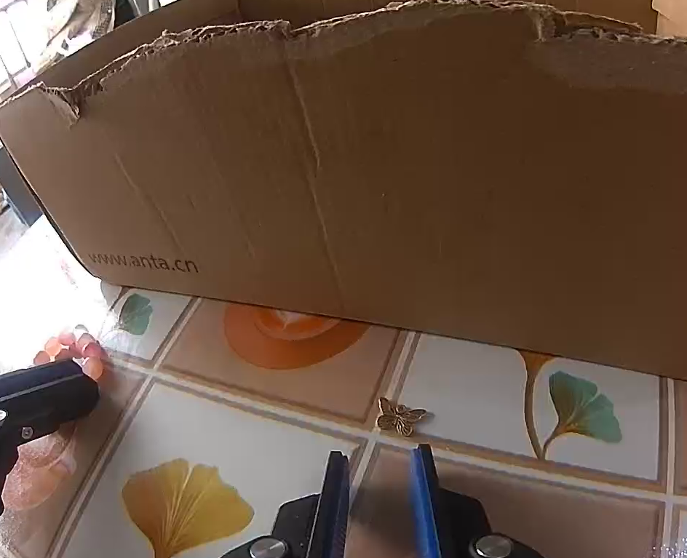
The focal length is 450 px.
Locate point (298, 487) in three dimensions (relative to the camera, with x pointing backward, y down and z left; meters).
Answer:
(-0.123, 0.062, 0.014)

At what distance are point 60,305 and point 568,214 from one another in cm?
24.5

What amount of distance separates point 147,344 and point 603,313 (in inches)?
6.88

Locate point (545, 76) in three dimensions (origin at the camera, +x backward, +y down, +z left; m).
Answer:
(-0.077, -0.042, -0.039)

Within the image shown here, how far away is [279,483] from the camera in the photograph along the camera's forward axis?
0.12 meters

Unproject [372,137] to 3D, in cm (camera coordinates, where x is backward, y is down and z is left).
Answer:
(-10.4, -3.4, -0.7)

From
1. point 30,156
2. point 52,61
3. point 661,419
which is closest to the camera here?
point 661,419

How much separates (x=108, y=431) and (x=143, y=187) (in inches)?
3.66

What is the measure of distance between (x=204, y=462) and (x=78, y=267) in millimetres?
168

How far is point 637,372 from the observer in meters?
0.13

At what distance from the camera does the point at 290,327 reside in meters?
0.17

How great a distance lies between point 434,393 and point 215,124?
0.345 feet

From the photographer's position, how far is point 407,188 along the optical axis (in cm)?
11.2

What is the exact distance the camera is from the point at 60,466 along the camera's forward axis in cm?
14.2

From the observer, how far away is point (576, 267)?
0.355 feet

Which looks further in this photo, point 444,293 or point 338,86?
point 444,293

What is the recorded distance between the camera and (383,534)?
0.355 ft

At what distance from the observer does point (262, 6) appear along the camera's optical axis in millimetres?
289

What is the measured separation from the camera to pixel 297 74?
9.7 cm

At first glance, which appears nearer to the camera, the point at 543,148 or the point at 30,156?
the point at 543,148

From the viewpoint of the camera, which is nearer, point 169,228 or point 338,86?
point 338,86

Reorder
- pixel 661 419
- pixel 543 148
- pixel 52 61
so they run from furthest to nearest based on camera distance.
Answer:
1. pixel 52 61
2. pixel 661 419
3. pixel 543 148

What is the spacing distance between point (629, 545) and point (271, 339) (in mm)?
142
